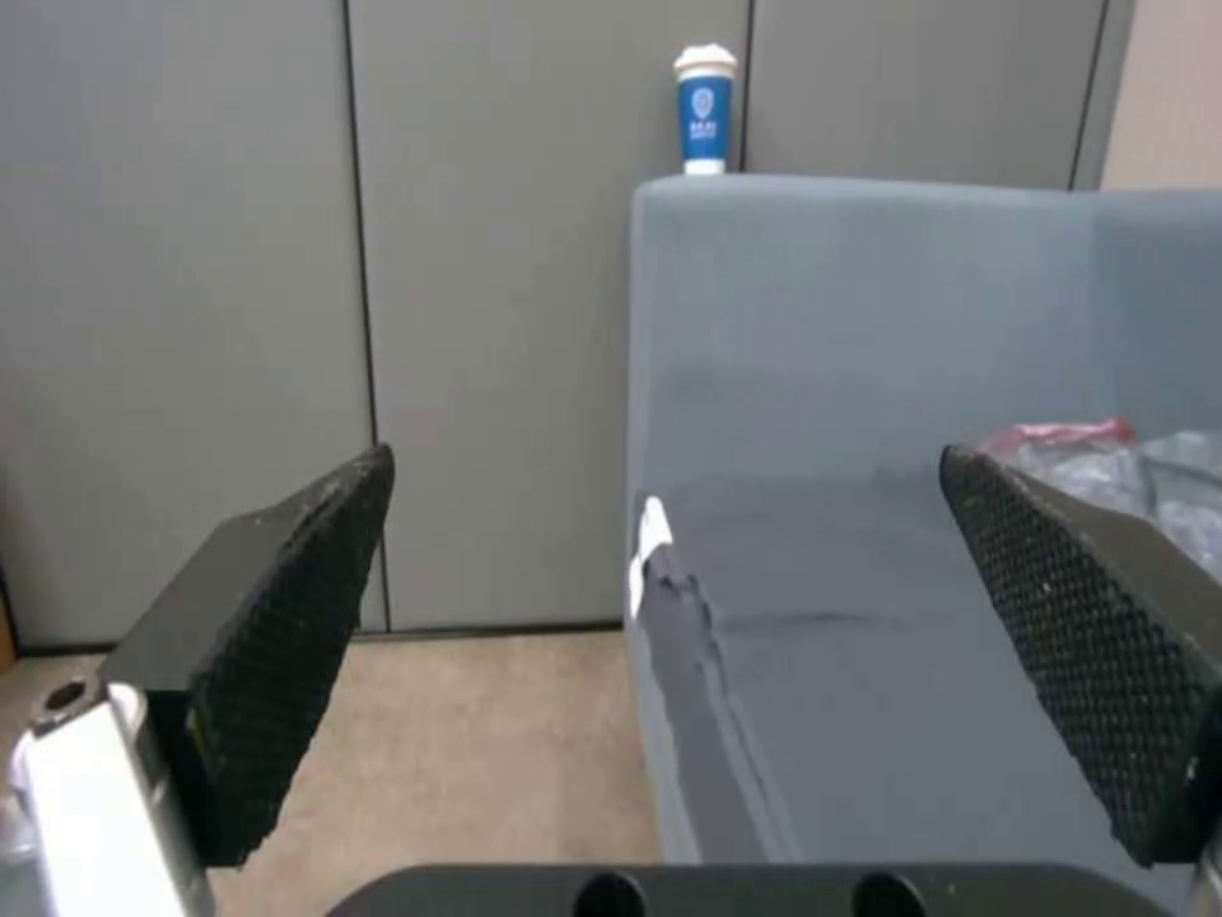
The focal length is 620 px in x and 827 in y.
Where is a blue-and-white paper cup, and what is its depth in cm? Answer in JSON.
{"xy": [707, 68], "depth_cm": 82.4}
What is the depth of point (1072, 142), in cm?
96.8
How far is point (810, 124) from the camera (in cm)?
92.2
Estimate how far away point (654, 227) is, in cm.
81.2
